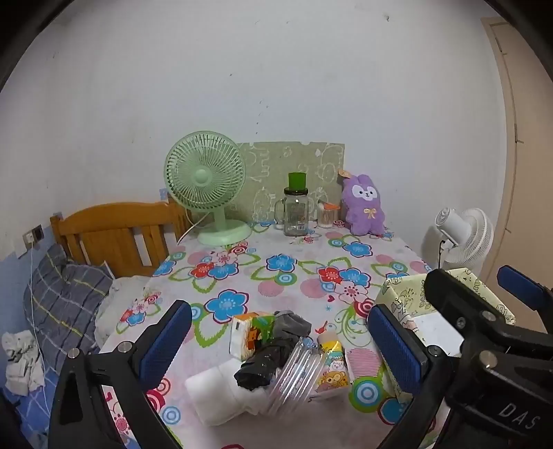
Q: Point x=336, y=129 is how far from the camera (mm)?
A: 642
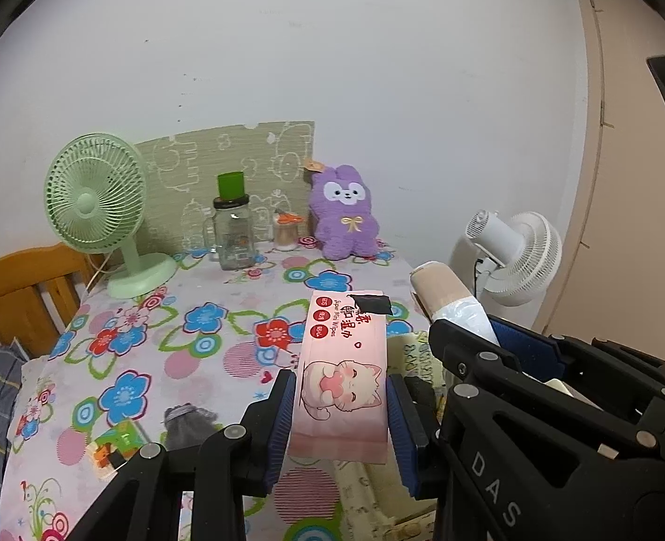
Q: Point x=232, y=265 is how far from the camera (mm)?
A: 549
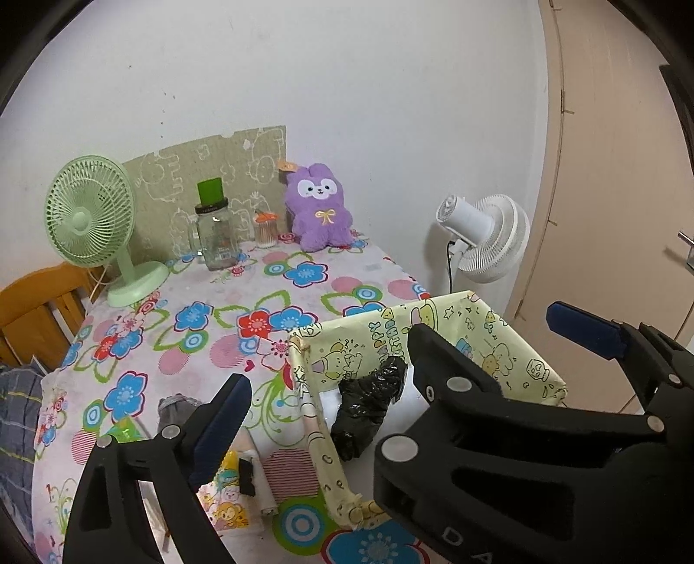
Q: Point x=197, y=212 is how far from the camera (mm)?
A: 443
